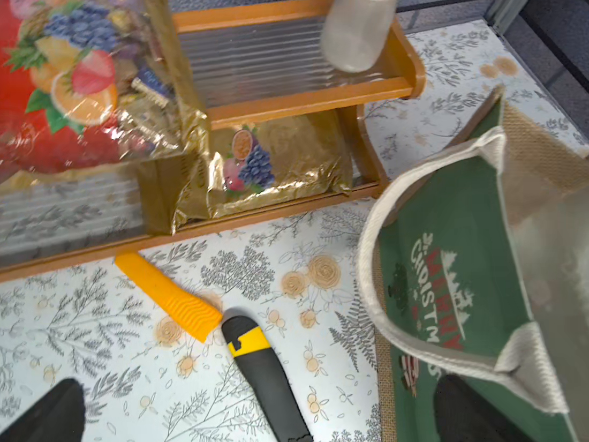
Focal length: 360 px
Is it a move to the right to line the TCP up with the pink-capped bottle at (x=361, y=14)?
Yes

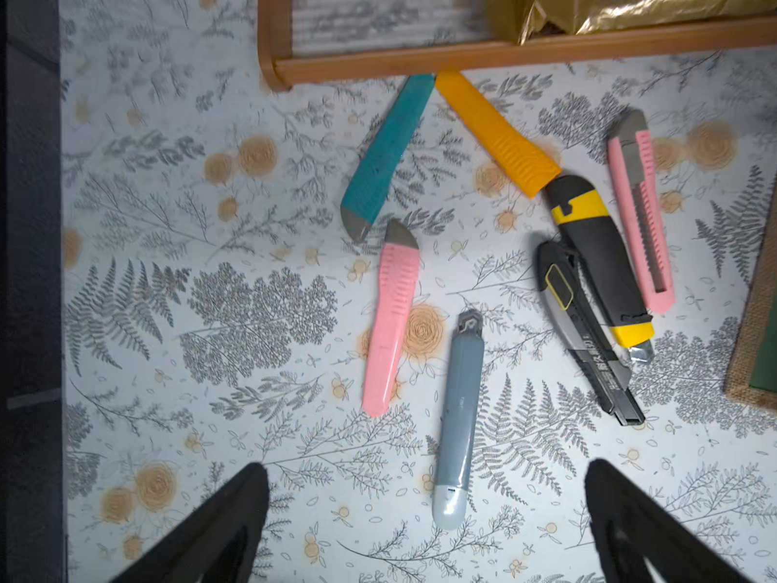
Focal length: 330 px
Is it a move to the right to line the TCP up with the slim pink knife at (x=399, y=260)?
No

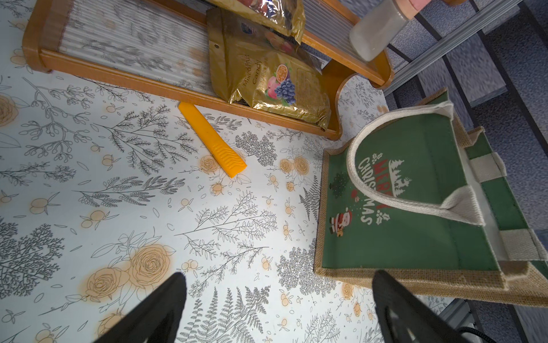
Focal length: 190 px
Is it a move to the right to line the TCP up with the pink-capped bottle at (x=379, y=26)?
Yes

